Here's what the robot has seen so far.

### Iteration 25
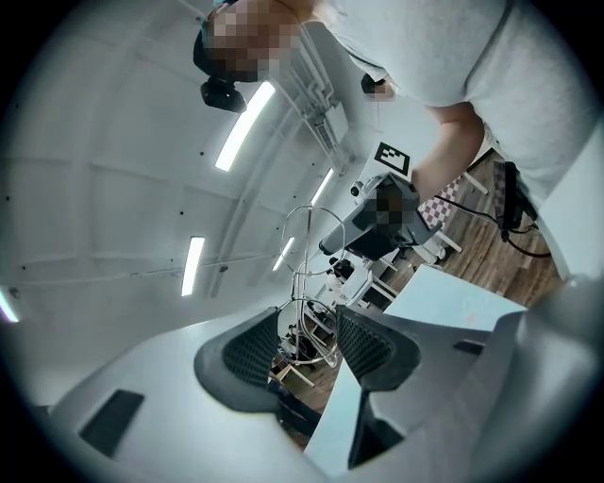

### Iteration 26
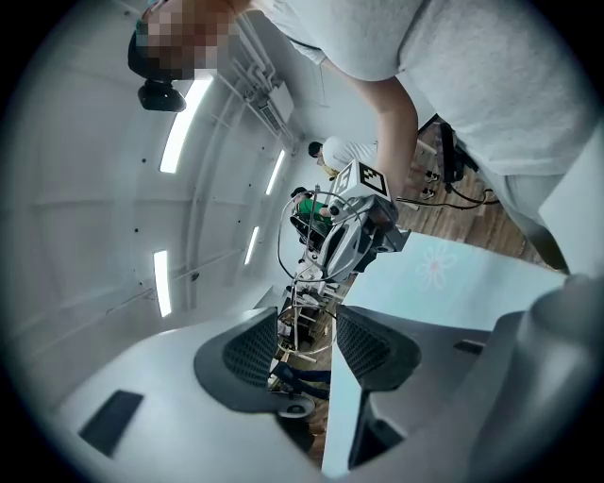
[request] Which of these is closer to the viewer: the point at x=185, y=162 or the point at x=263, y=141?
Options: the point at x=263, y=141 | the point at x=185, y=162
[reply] the point at x=185, y=162
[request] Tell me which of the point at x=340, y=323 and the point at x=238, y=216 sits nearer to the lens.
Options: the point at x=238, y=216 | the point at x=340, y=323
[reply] the point at x=340, y=323
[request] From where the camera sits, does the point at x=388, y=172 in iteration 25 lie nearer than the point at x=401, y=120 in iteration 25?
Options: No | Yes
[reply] Yes
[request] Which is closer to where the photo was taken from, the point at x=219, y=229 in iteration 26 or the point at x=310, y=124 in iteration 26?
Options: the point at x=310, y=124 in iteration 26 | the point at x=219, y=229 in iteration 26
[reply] the point at x=219, y=229 in iteration 26
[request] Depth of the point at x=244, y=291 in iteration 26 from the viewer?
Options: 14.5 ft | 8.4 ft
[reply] 14.5 ft
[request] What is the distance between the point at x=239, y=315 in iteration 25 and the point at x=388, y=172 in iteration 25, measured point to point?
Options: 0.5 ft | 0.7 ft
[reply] 0.7 ft
